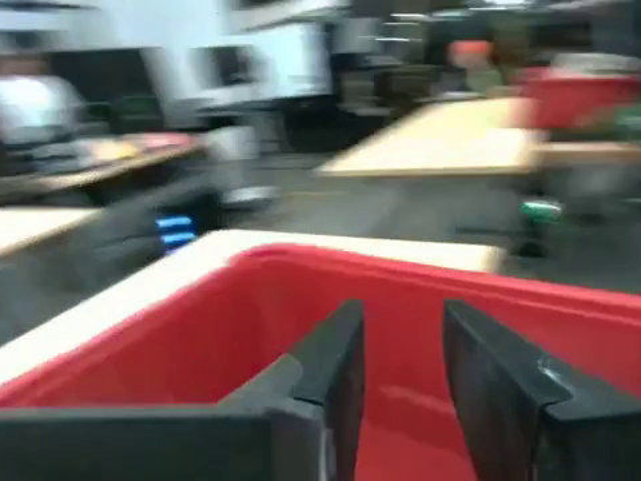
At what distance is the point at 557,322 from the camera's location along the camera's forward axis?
28.9 centimetres

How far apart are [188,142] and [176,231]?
644mm

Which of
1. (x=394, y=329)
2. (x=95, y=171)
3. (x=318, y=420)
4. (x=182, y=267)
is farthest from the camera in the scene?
(x=95, y=171)

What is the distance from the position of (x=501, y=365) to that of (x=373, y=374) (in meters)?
0.37

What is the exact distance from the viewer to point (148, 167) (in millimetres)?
3001

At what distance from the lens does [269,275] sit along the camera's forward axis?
44.5cm

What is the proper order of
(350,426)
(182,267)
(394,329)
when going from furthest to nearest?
1. (182,267)
2. (394,329)
3. (350,426)

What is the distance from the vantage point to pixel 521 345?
0.243ft

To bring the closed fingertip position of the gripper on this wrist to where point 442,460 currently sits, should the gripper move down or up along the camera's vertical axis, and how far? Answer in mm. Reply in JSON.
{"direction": "down", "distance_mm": 190}

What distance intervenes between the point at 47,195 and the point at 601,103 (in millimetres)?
2752

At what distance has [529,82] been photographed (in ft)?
5.72

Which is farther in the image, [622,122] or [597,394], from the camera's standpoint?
[622,122]

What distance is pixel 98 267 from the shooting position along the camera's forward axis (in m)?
2.90

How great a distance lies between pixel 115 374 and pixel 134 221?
289.0cm

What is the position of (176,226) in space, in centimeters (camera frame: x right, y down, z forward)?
(-97.2, -9.4, 306.1)

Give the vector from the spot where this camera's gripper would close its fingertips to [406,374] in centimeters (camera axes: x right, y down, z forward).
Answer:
(6.0, 10.6, 28.9)

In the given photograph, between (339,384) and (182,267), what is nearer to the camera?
(339,384)

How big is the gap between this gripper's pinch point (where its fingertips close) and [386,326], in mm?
293

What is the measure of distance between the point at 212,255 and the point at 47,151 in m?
2.19

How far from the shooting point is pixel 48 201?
250.2cm

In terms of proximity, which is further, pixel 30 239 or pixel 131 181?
pixel 131 181

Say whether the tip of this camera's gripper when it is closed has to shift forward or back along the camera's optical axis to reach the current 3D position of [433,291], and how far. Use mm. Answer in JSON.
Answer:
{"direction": "forward", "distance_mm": 246}

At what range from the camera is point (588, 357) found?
0.929 feet

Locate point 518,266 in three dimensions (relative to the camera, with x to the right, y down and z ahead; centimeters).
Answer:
(111.1, 14.6, 232.0)

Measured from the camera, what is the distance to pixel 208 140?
344.1cm

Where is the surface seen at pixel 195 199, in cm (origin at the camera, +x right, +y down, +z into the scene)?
(-87.1, -28.6, 314.9)

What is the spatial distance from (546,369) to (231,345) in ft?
1.29
